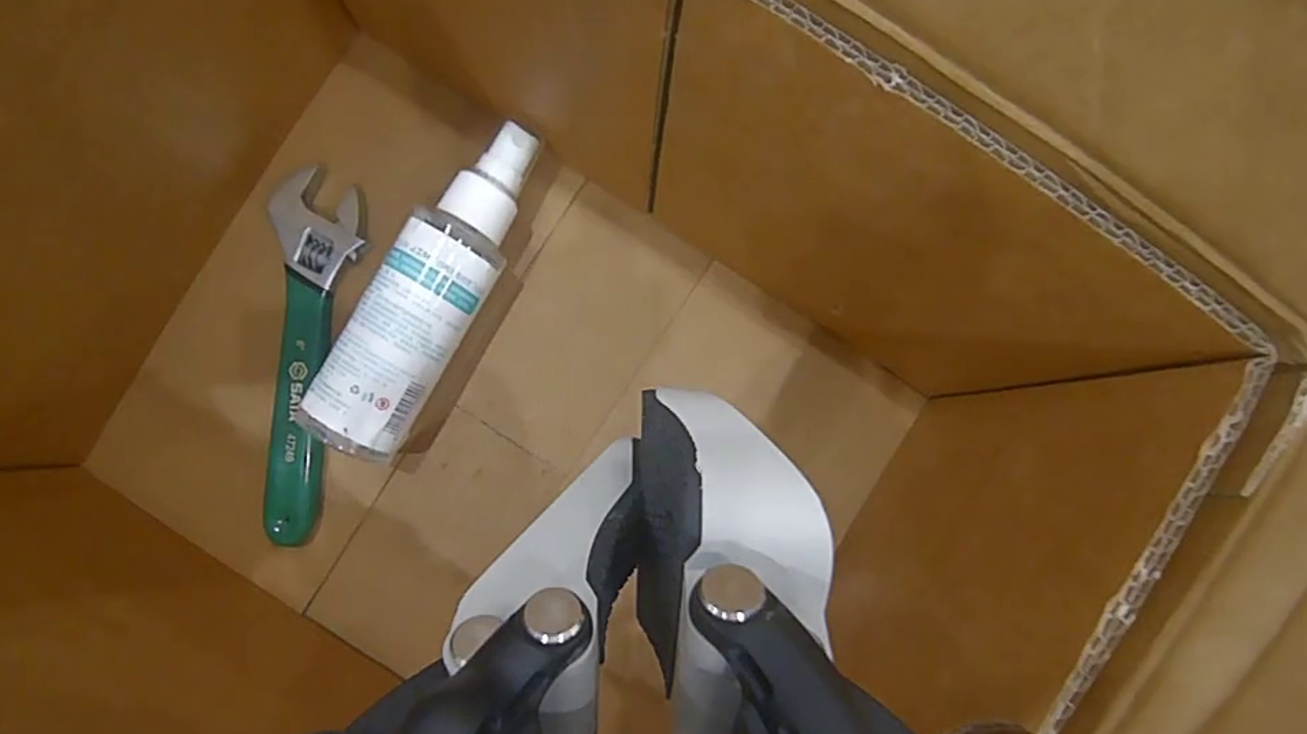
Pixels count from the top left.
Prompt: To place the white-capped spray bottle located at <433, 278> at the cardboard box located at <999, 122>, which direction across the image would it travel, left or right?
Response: right

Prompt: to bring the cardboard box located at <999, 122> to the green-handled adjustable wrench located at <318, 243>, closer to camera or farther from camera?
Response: farther

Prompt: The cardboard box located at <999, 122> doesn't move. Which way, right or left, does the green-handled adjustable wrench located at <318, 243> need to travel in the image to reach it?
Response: right

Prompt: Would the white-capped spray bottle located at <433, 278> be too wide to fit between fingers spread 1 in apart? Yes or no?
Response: yes

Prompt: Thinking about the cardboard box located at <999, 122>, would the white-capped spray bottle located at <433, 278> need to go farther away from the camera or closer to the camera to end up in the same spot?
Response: closer

